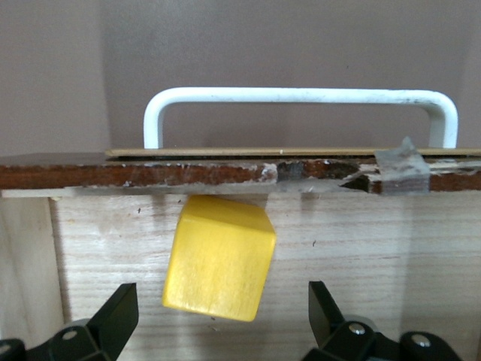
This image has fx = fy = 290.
Operator: What translation of the gripper, in its own frame, lands the fingertips on the block at (219,256)? Reply in plain English.
Robot: Estimate: 0.0 centimeters to the left, 2.6 centimeters up and 2.0 centimeters back.
